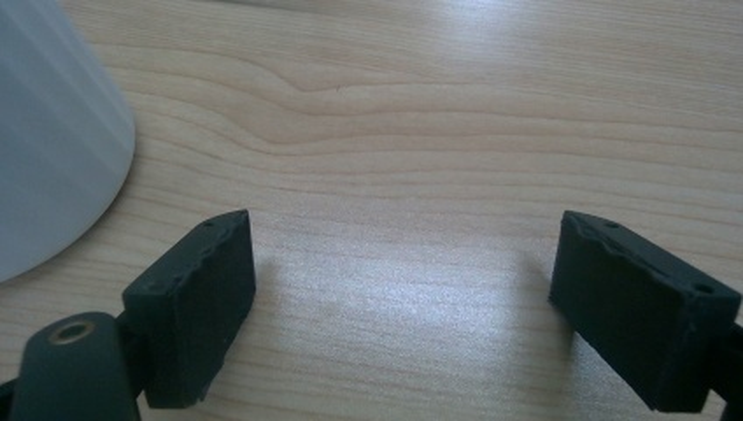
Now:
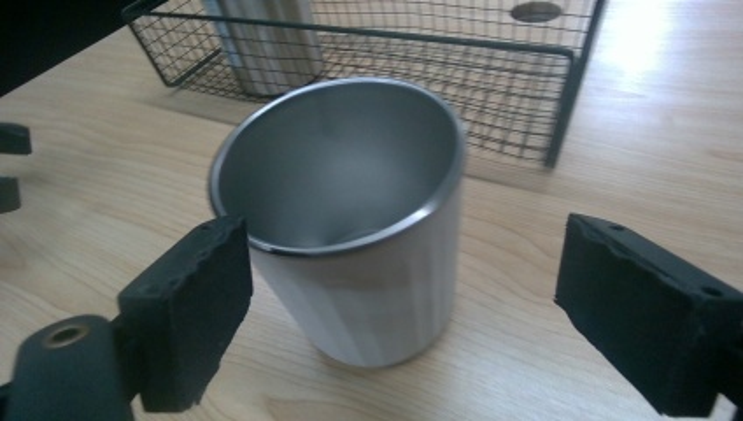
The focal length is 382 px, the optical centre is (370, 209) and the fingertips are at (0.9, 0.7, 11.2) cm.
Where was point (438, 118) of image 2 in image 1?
out of view
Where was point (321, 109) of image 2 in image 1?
out of view
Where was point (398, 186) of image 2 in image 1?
out of view
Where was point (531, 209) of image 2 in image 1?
[284, 32]
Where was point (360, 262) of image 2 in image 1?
out of view
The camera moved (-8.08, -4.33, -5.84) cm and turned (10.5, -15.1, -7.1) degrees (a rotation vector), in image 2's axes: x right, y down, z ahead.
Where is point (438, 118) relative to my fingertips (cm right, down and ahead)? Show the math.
In image 1: out of view, so can't triangulate
Depth by eye ≈ 13.8 cm
Right of the camera = (x − centre x) × depth / focal length = (438 − 370) × 13.8 / 382 = 2.5 cm
Down from the camera = (y − centre y) × depth / focal length = (118 − 209) × 13.8 / 382 = -3.3 cm
From the fingertips = (right, down, depth) − fingertips = (2.5, -3.3, 13.8) − (0.9, 0.7, 11.2) = (1.6, -4.0, 2.6) cm
Between the fingers? no
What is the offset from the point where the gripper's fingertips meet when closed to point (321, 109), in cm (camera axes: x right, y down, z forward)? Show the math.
In image 1: out of view, so can't triangulate
Depth by eye ≈ 15.9 cm
Right of the camera = (x − centre x) × depth / focal length = (321 − 370) × 15.9 / 382 = -2.0 cm
Down from the camera = (y − centre y) × depth / focal length = (109 − 209) × 15.9 / 382 = -4.2 cm
From the fingertips = (right, down, depth) − fingertips = (-2.0, -4.2, 15.9) − (0.9, 0.7, 11.2) = (-2.9, -4.9, 4.7) cm
Between the fingers? no
